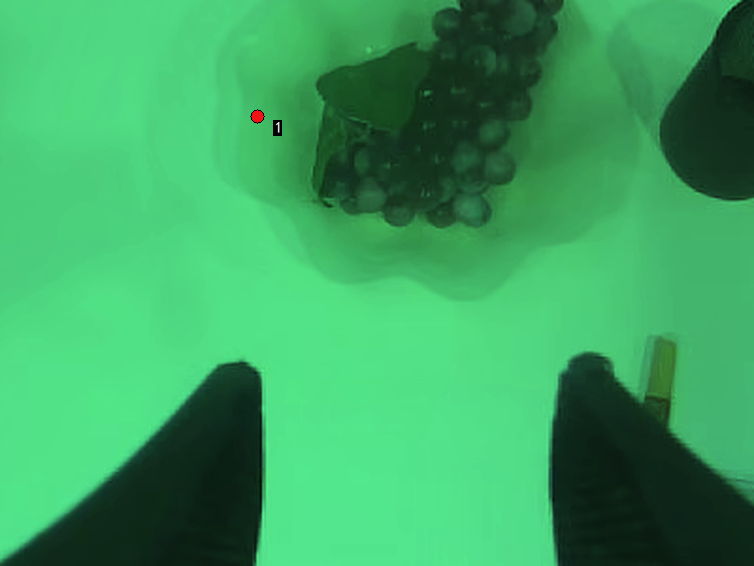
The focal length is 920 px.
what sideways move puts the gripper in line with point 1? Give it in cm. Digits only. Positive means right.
-8.0
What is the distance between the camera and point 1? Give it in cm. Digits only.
52.1
